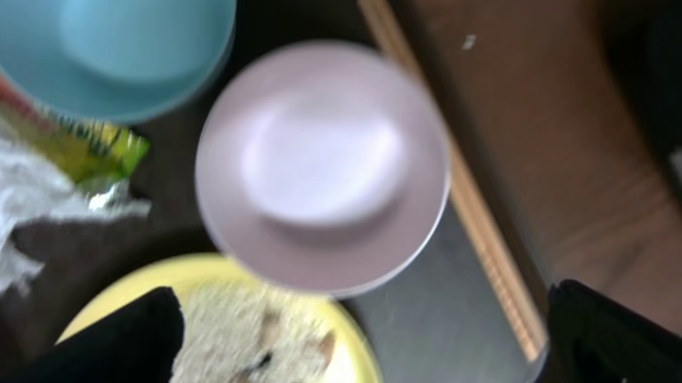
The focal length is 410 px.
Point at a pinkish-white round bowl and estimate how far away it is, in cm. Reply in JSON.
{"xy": [323, 162], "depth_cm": 23.7}
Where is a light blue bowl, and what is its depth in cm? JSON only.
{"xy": [102, 10], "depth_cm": 22.8}
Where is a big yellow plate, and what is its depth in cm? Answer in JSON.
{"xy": [184, 273], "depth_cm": 22.3}
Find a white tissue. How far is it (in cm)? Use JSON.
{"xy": [13, 188], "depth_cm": 20.5}
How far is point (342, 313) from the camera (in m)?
0.23
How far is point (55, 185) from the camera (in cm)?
21.2
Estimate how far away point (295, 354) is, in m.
0.23
